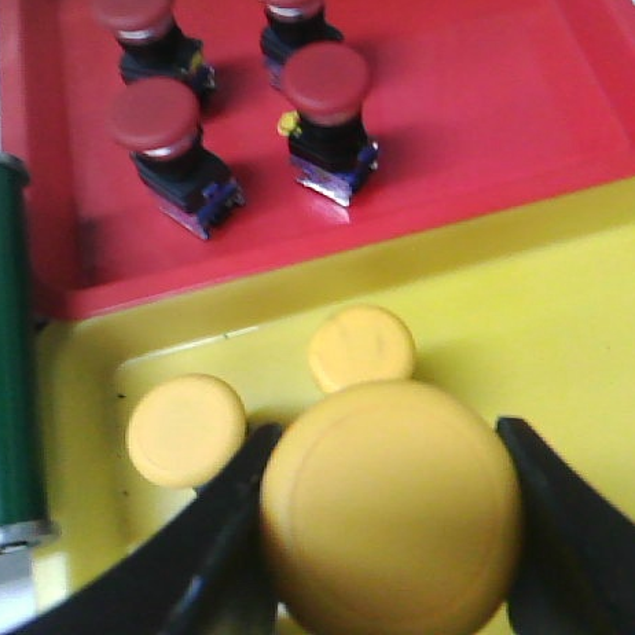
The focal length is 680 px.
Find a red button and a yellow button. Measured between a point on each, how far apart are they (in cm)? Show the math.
Red button: pixel (325, 79), depth ≈ 28.1 cm
Yellow button: pixel (392, 510), depth ≈ 8.9 cm
Difference in the image plane ≈ 11.9 cm
Depth difference = 28.1 − 8.9 = 19.2 cm
Straight-line distance = √(difference in the image plane² + depth difference²) = √(11.9² + 19.2²) = 22.6 cm
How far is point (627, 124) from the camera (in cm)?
36.0
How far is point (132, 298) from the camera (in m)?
0.290
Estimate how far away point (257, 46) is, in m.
0.390
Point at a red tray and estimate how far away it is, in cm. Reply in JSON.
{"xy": [525, 88], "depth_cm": 37.5}
